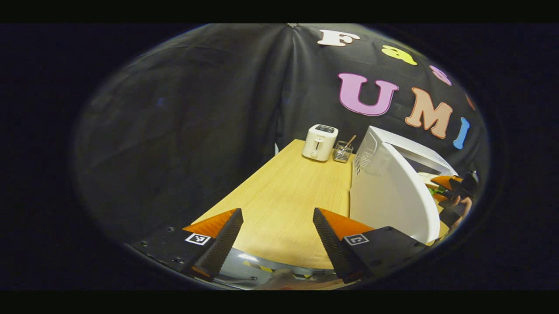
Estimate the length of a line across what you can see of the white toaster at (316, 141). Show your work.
True size: about 12.3 cm
Opposite edges: (305, 138), (333, 146)
Size in pixels = sqrt((333 - 305)^2 + (146 - 138)^2) = 29 px
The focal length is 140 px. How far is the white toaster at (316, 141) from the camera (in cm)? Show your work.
Distance from the camera = focal length * true size / size in pixels = 140 * 12.3 / 29 = 59.4 cm
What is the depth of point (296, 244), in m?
0.260
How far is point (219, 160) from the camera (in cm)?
51.1
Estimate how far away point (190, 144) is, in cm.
37.1
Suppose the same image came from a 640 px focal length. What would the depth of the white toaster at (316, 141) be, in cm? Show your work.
Distance from the camera = focal length * true size / size in pixels = 640 * 12.3 / 29 = 271.4 cm
